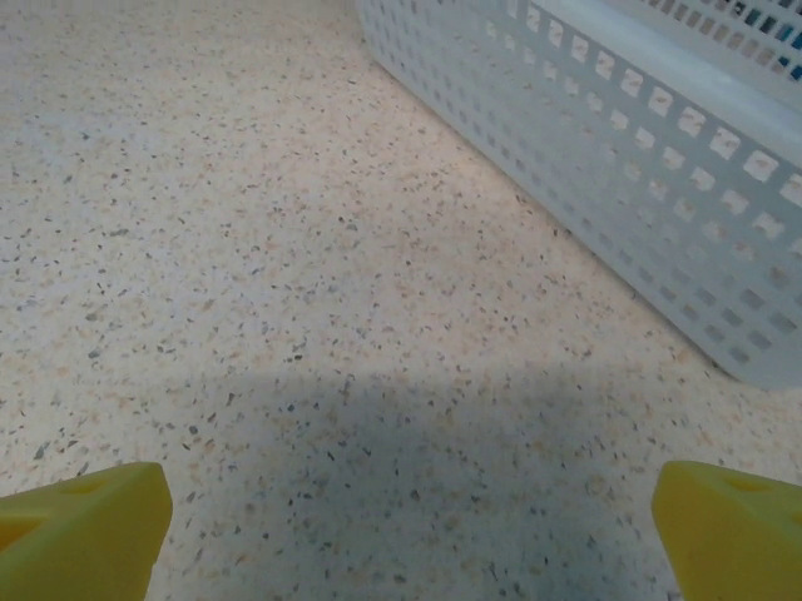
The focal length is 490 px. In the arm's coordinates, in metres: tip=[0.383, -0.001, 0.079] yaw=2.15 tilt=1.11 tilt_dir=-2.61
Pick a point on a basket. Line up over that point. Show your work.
Basket: at (644, 115)
Going straight down, the gripper lands at: (393, 554)
Error right in the image ≈ 0.076 m
Error up in the image ≈ 0.112 m
Image right, in the arm's axes = (cos(yaw), sin(yaw)) = (cos(2.15), sin(2.15)) = (-0.547, 0.837)
Image up, in the arm's axes = (-sin(yaw), cos(yaw)) = (-0.837, -0.547)
Move = error right × image right + error up × image up = 0.076 × (-0.547, 0.837) + 0.112 × (-0.837, -0.547) = (-0.135, 0.002) m
New position = tip + move = (0.383, -0.001) + (-0.135, 0.002) = (0.248, 0.001) m
Distance to move = √((-0.135)² + 0.002²) = 0.135 m
Lined up already (within 0.02 m)? 0.135 ≥ 0.02, so no
